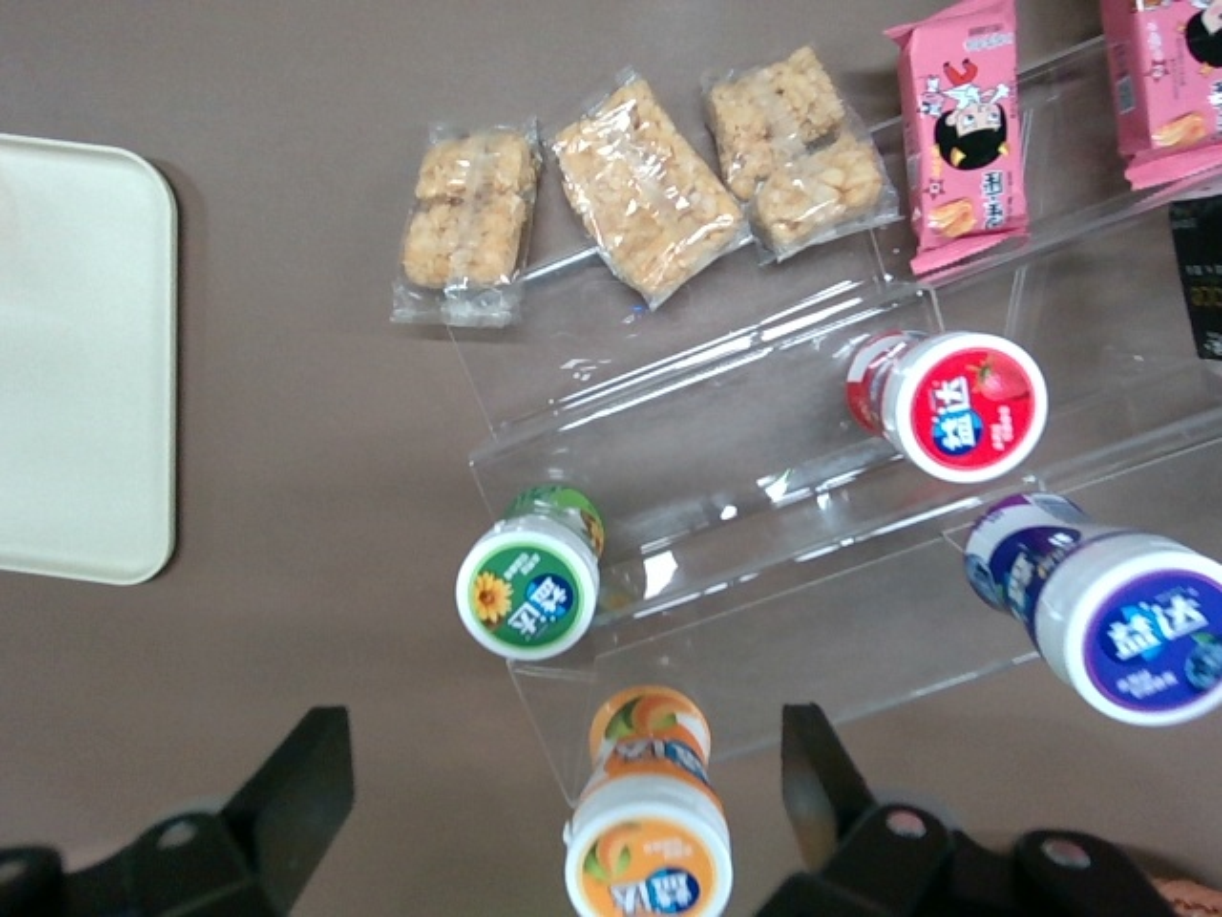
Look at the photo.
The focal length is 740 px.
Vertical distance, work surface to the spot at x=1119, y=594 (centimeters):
23.3
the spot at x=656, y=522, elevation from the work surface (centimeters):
0.0
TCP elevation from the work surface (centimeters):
29.9
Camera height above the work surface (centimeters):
44.2
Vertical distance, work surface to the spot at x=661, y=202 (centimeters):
4.3
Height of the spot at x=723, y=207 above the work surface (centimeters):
5.6
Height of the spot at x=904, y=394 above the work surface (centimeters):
16.9
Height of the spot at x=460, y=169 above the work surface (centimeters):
3.1
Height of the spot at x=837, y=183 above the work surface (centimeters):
5.9
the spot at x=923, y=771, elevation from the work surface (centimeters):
0.0
